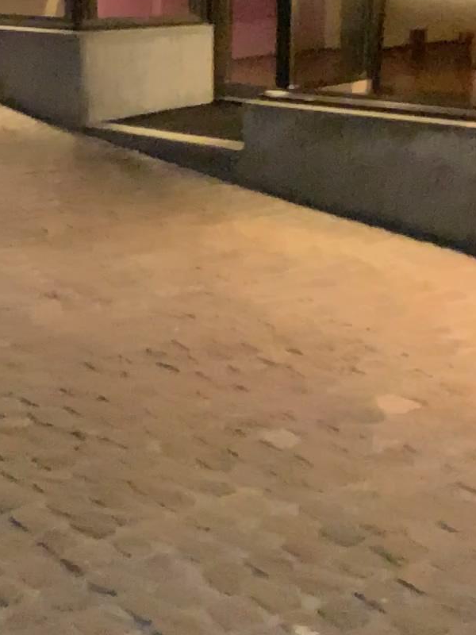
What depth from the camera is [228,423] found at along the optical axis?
314 centimetres

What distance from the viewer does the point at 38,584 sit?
2.39 m

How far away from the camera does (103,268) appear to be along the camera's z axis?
4.25 meters

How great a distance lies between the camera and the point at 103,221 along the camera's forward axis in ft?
15.6

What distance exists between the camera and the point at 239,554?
2.55 metres

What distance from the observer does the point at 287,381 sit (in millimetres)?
3427

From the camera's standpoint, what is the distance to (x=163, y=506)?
2.71m
